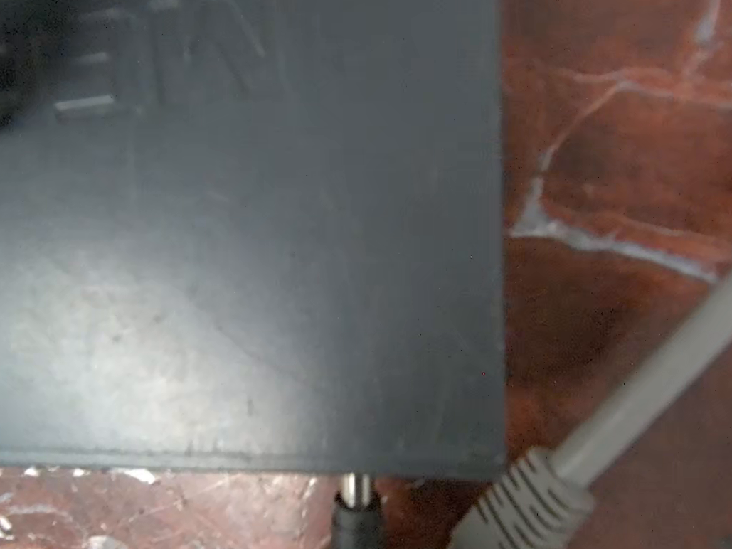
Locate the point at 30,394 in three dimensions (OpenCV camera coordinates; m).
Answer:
(-0.052, 0.018, 0.072)

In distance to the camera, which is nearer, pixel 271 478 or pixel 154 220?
pixel 154 220

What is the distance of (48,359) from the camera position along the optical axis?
0.07 m

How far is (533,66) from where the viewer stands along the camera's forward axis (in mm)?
77

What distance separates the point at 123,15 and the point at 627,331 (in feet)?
0.28

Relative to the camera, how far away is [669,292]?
7.8 cm

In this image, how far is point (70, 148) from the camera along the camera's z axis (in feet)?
0.22

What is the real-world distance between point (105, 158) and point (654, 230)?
3.25 inches

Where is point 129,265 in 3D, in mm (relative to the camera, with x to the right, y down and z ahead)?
(-34, -1, 68)

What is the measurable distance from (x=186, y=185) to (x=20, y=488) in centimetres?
8.7

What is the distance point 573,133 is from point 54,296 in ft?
0.27

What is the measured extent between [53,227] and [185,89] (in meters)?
0.03

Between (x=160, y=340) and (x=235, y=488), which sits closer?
(x=160, y=340)

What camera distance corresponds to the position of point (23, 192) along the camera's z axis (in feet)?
0.22

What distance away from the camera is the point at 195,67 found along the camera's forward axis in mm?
66

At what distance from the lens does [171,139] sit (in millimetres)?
67

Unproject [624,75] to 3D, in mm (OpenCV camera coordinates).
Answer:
(38, -28, 75)

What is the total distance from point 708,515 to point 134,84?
0.365 ft

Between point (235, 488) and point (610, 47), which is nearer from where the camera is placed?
point (610, 47)

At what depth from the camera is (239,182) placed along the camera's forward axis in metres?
0.07

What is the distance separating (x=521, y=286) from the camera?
8.1 centimetres
